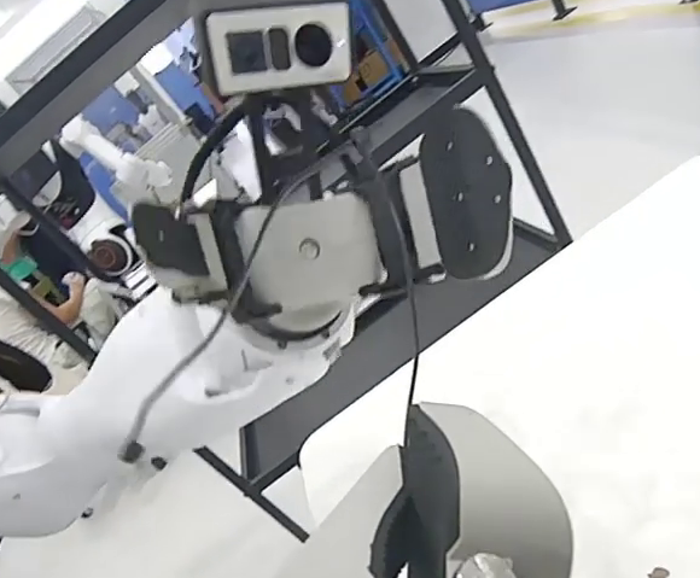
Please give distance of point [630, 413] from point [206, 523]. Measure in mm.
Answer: 1791 mm
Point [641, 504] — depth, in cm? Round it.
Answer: 36 cm
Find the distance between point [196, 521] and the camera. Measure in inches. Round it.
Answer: 77 in
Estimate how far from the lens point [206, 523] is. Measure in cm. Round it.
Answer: 192 cm
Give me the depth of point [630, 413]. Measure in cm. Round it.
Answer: 43 cm
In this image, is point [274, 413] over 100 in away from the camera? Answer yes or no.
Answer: no
